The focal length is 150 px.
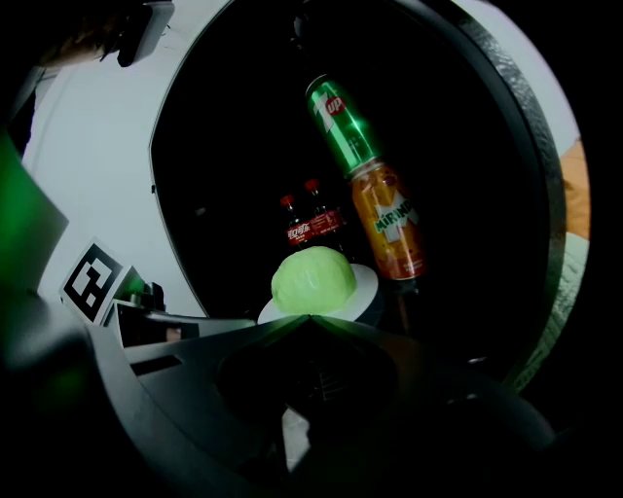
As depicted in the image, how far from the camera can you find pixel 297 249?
27.4 cm

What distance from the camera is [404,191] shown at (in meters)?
0.105

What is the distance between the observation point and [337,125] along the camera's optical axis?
0.107 meters

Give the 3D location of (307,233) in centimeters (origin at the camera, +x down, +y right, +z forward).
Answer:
(-2.3, -0.9, 25.6)

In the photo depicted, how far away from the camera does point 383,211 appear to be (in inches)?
4.53

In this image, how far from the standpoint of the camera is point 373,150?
0.104m

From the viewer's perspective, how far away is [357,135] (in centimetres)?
10.3

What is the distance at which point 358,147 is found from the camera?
0.351ft

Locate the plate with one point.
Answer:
(365, 284)

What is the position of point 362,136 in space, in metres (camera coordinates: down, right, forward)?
(-0.092, 0.042, 0.102)

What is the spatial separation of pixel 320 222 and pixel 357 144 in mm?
131

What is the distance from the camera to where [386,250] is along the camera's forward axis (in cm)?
12.4
